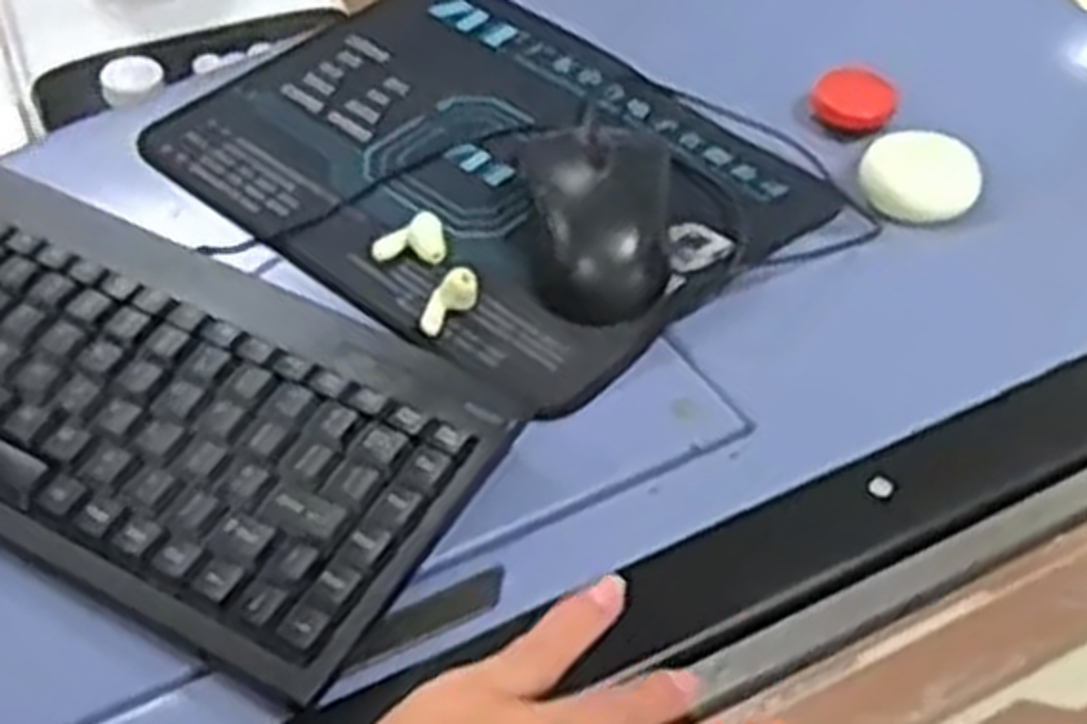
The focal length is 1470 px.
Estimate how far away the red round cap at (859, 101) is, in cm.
71.7
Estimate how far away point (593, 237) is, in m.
0.585
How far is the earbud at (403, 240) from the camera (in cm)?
61.5
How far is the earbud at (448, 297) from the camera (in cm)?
58.0
